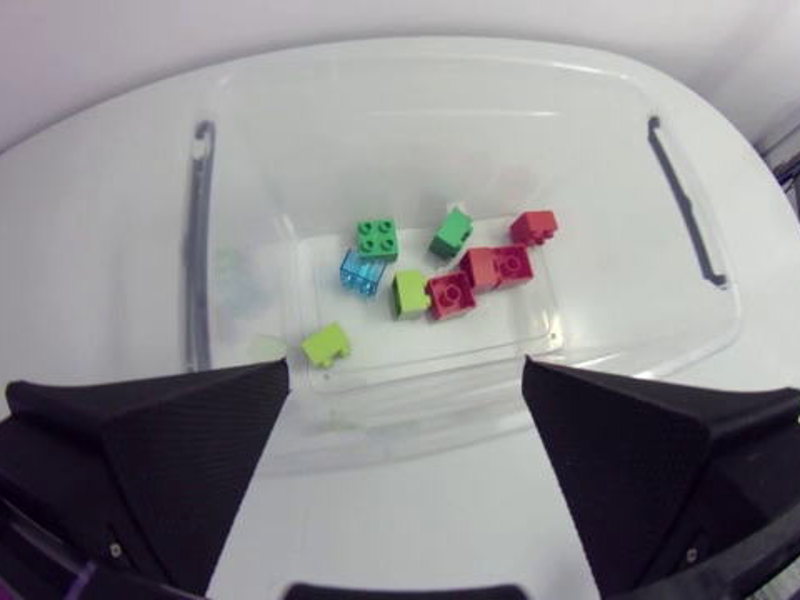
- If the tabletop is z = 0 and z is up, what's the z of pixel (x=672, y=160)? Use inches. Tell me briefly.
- Relative to the tabletop, the height of pixel (x=672, y=160) is 6.5 inches.
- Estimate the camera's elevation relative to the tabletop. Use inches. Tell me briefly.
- The camera is 12.0 inches above the tabletop.
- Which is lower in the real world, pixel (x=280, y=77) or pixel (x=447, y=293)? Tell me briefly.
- The one that's lower is pixel (x=447, y=293).
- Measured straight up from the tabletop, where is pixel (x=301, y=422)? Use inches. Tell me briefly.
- Relative to the tabletop, the height of pixel (x=301, y=422) is 0.0 inches.
